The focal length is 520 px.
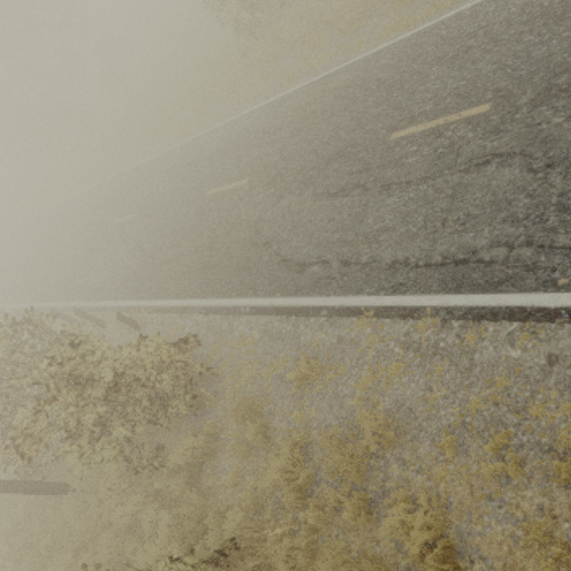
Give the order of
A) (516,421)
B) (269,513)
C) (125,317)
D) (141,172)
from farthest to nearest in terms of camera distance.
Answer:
(141,172)
(125,317)
(269,513)
(516,421)

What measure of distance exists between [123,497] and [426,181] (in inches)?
330

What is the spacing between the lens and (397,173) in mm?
9358

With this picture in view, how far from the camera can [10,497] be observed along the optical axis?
584 inches

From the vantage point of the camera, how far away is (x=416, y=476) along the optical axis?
20.4ft

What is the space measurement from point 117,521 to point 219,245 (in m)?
6.56

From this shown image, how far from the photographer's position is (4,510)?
1464cm

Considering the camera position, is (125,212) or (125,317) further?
(125,212)

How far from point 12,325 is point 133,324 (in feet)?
9.93

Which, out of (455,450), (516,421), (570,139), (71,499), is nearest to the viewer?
(516,421)

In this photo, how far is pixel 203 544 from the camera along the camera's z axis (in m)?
8.54

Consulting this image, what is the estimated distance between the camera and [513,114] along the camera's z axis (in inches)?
308

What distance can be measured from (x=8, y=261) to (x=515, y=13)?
33.8 m

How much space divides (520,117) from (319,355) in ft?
16.5

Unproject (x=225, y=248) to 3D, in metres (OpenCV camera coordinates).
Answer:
(-1.39, -0.91, 13.19)

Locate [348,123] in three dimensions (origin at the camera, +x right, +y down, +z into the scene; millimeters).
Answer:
(1493, -3672, 11772)

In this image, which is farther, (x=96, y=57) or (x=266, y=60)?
(x=96, y=57)

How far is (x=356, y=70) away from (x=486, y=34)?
4.11m

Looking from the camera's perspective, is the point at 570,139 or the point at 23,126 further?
the point at 23,126

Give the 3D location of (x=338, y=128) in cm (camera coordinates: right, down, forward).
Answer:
(129, -362, 1199)

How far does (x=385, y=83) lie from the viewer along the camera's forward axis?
11536 mm

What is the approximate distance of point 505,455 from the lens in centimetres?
549
